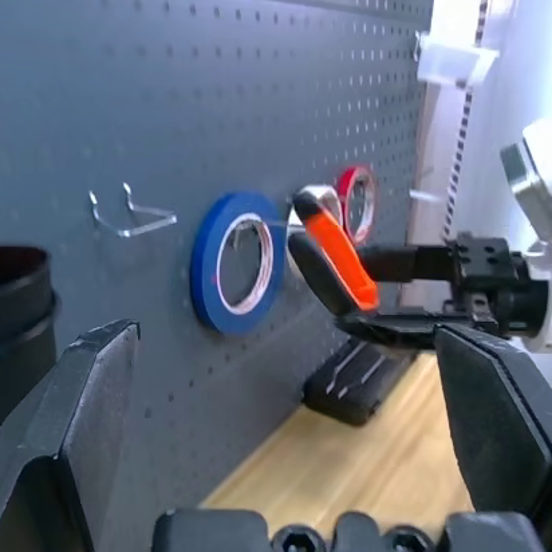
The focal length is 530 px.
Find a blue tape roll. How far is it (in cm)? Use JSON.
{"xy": [239, 209], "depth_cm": 41.1}
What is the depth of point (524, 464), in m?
0.086
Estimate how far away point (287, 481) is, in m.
0.514
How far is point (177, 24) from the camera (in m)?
0.329
